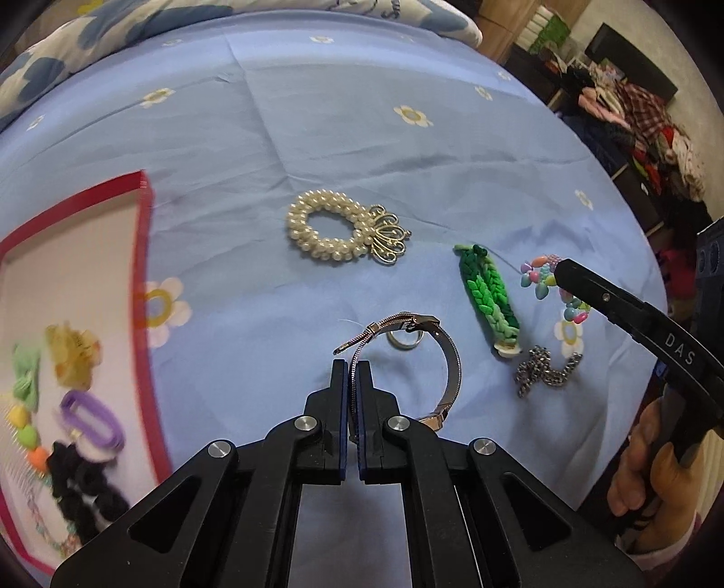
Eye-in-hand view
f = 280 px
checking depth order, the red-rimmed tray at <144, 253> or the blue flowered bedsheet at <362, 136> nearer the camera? red-rimmed tray
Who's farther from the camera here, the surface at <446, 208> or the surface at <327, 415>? surface at <446, 208>
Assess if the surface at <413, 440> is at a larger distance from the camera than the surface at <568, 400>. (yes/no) No.
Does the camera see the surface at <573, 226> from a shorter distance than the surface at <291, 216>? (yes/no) No.
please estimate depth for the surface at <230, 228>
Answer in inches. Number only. 6.9
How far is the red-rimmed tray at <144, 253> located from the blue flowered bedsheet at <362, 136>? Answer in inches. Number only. 8.7
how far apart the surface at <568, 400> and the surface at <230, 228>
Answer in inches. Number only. 11.7
